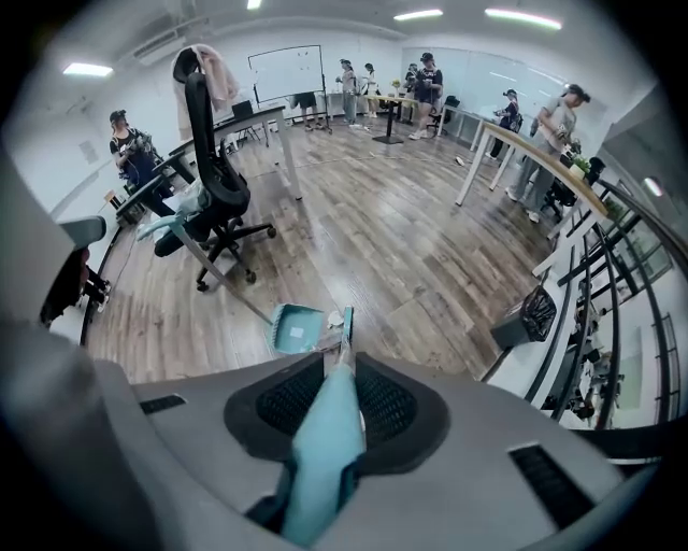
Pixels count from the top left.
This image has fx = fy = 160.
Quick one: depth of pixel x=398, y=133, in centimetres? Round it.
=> 257
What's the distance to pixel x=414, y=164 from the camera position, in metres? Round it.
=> 1.73
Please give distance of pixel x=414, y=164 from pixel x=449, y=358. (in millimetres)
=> 2140
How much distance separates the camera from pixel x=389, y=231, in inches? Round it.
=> 44
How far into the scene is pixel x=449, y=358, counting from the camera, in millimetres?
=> 664
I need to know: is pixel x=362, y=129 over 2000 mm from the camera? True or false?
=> true
